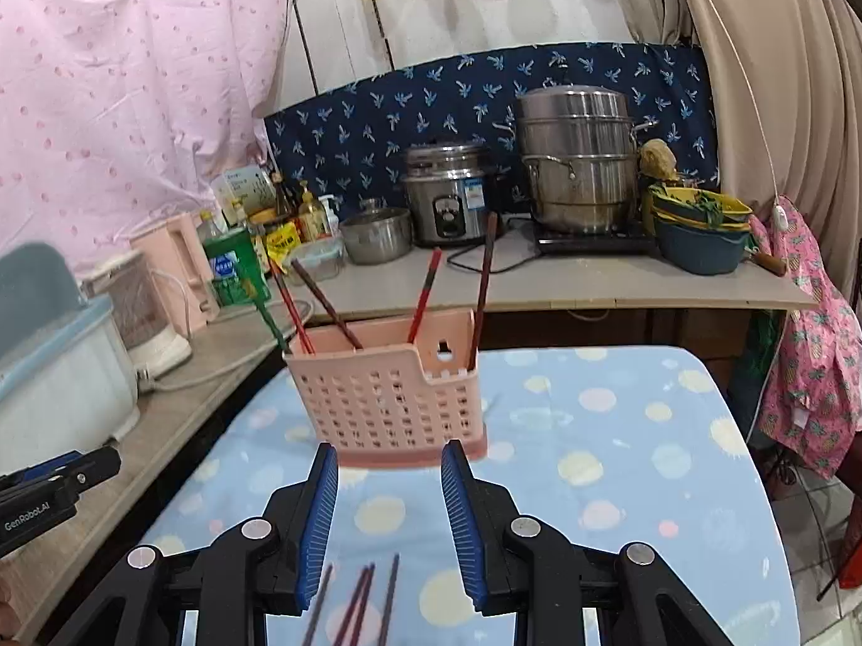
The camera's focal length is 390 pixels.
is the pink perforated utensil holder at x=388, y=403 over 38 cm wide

No

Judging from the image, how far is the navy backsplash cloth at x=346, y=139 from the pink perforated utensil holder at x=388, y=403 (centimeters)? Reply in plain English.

The direct distance between the navy backsplash cloth at x=346, y=139 and the pink perforated utensil holder at x=388, y=403 works out to 106.3 cm.

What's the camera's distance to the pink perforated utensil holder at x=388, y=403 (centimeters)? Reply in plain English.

The pink perforated utensil holder at x=388, y=403 is at a depth of 37.3 cm.

